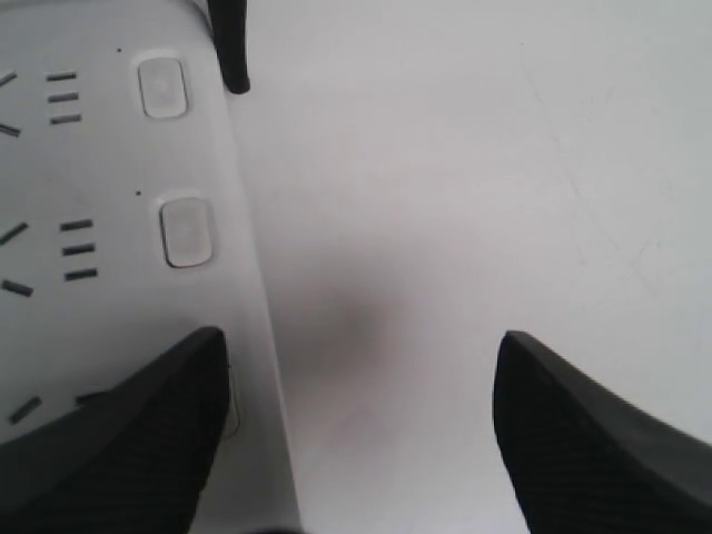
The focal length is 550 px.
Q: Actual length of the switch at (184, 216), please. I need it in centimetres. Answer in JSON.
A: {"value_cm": 1.7}
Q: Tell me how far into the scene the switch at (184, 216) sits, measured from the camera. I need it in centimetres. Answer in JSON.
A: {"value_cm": 13.7}
